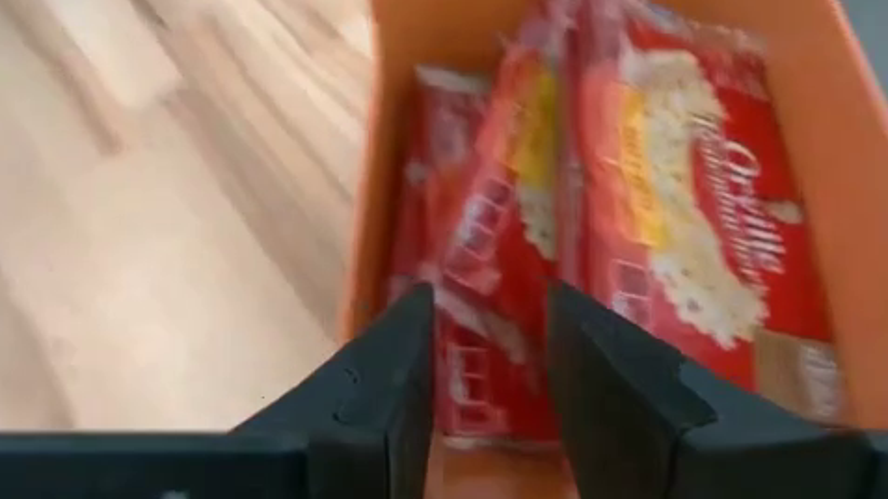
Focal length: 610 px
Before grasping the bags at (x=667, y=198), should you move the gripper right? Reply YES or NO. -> YES.
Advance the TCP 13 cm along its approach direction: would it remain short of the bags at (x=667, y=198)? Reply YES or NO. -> NO.
